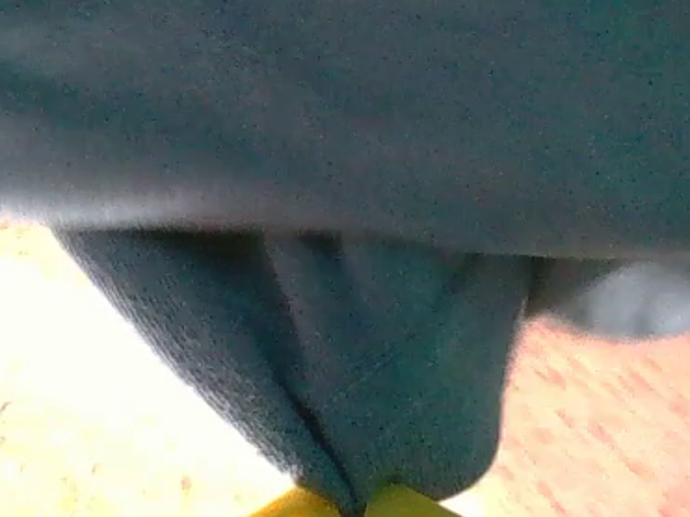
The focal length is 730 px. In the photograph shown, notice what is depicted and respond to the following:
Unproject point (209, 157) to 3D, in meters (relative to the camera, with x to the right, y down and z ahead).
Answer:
(-0.026, -0.020, 0.140)

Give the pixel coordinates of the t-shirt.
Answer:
(380, 361)

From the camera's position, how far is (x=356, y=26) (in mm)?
141

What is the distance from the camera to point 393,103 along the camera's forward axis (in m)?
0.140

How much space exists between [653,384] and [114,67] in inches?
5.28

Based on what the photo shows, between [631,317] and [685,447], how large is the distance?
0.116 ft

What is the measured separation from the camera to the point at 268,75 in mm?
142

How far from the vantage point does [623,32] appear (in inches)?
5.46

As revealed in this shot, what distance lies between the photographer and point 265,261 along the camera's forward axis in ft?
0.454

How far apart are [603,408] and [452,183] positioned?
0.067 metres

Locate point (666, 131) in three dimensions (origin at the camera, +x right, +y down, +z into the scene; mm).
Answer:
(62, -24, 138)

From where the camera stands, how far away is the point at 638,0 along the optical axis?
0.138 meters

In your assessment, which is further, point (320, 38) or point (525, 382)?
point (525, 382)

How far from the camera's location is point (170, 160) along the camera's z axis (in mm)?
140

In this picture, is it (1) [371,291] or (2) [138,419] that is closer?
(1) [371,291]

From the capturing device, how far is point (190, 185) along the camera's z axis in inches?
5.51

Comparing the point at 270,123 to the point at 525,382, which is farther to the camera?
the point at 525,382

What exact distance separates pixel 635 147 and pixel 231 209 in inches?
3.07
